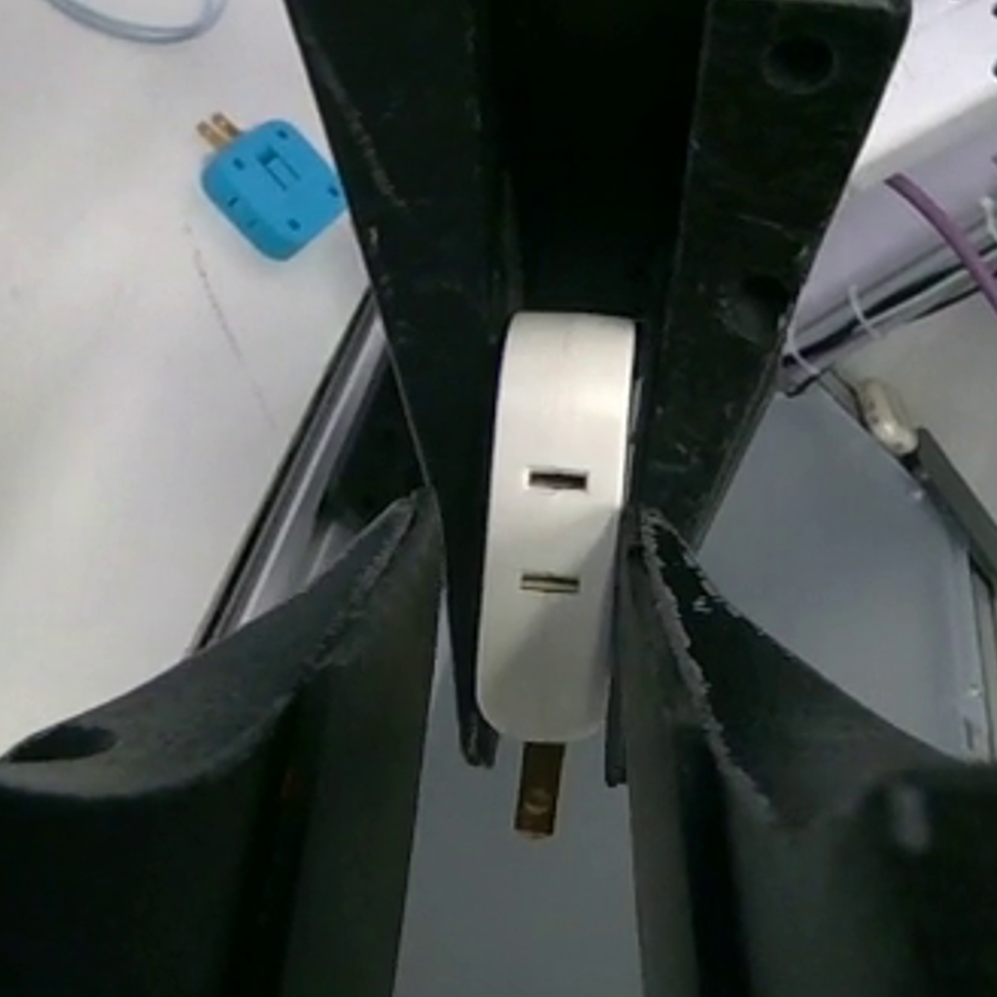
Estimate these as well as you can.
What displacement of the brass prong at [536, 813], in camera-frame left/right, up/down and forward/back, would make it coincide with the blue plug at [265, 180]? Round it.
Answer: 14cm left, 16cm up and 37cm forward
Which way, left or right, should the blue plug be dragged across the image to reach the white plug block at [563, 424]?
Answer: right
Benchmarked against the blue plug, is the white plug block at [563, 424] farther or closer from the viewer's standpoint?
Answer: closer
